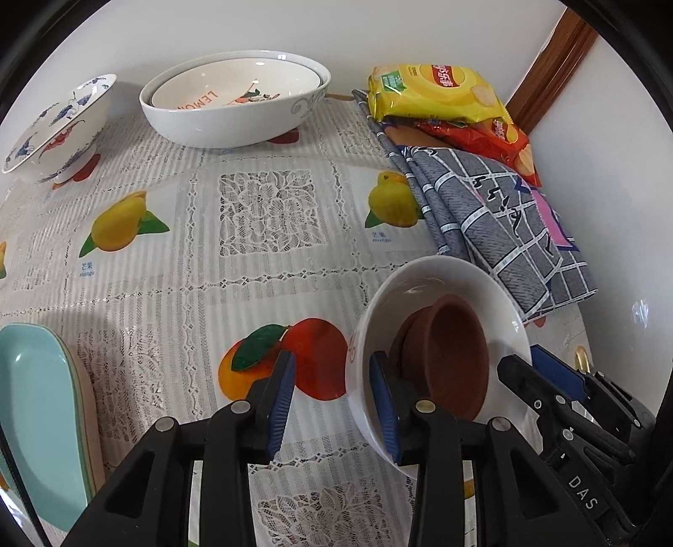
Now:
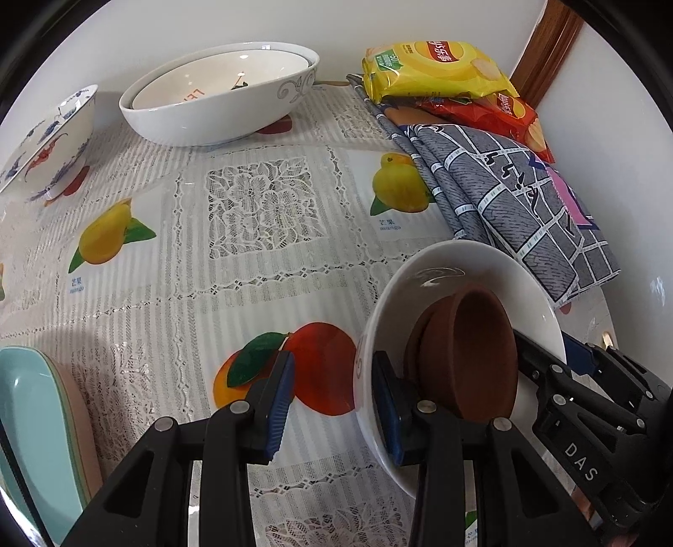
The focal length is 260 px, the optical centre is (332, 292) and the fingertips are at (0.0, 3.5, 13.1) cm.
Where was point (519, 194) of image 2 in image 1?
[501, 216]
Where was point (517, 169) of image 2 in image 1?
[503, 192]
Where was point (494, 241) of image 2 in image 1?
[473, 257]
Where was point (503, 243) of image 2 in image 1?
[481, 259]
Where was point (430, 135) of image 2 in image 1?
[424, 158]
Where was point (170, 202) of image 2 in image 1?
[184, 199]
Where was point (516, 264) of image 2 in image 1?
[490, 280]
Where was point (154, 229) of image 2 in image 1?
[167, 224]
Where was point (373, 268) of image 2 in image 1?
[365, 275]
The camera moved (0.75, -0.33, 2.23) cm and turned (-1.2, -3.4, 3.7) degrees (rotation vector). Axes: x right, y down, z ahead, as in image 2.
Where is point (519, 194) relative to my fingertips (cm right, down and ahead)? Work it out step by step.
Same point in image 1: (501, 216)
Lens distortion: too large to triangulate
Depth ~ 18.6 cm
Right of the camera ~ 17.8 cm
Down from the camera ~ -9.4 cm
Offset = (right, down, depth) - fingertips = (17.8, -9.4, 18.6) - (0.0, 3.5, 13.1) = (17.8, -12.9, 5.5) cm
Would closing now pinch that exact spot? no
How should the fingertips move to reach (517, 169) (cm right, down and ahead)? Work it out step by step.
Same point in image 1: (503, 192)
Lens distortion: too large to triangulate
Depth ~ 18.6 cm
Right of the camera ~ 18.4 cm
Down from the camera ~ -12.2 cm
Offset = (right, down, depth) - fingertips = (18.4, -12.2, 18.6) - (0.0, 3.5, 13.1) = (18.4, -15.7, 5.5) cm
Would closing now pinch that exact spot? no
